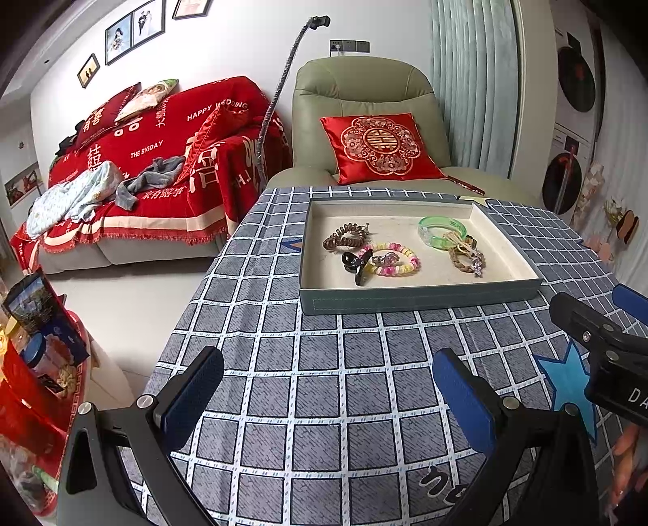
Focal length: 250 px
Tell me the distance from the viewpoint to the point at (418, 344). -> 211 millimetres
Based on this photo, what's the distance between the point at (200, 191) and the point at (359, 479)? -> 913 millimetres
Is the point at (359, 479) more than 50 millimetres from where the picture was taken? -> yes
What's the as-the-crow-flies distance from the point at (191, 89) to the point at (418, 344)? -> 1784 millimetres
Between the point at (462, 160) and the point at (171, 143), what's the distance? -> 1700 millimetres
